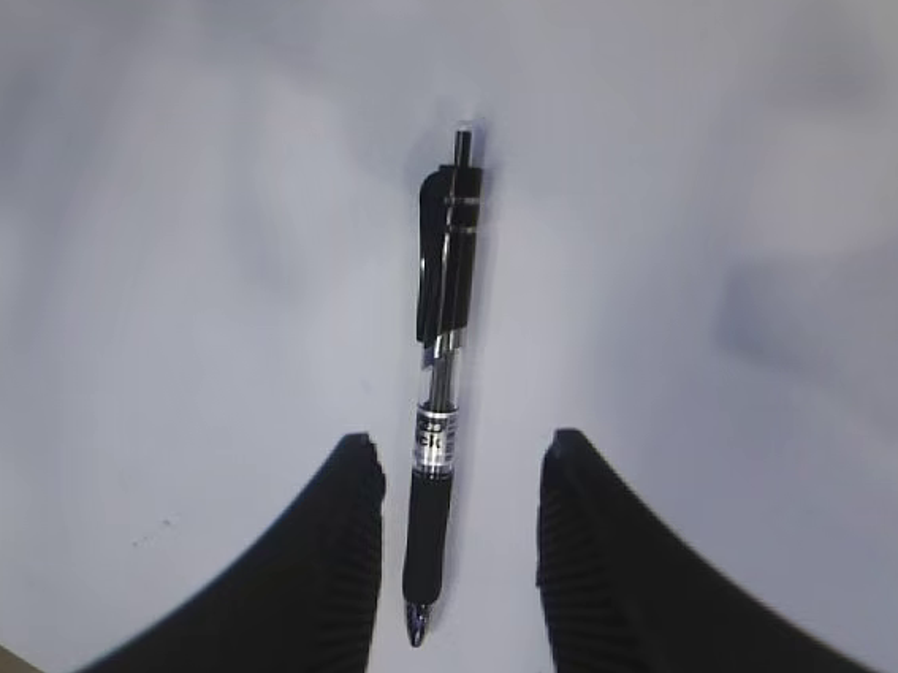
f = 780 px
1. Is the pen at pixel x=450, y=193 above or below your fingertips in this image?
above
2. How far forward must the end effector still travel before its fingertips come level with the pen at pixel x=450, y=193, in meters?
around 0.091m
